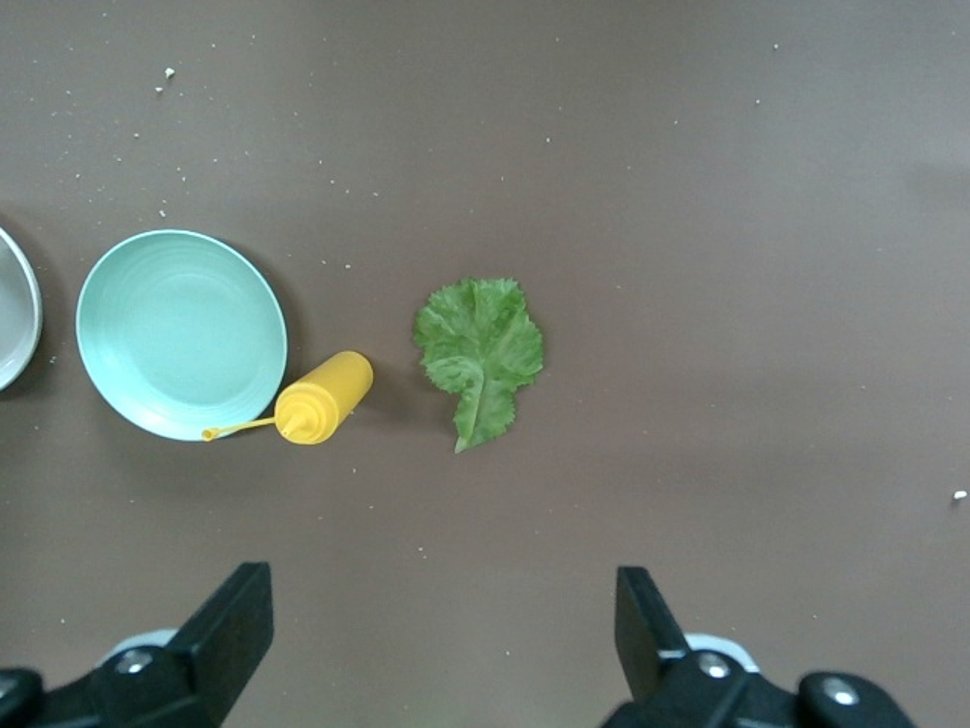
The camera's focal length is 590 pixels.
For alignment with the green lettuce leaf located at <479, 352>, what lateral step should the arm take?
right 0.6 centimetres
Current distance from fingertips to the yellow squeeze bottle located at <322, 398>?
28.7 centimetres
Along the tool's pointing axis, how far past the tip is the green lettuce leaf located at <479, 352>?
39.0 centimetres
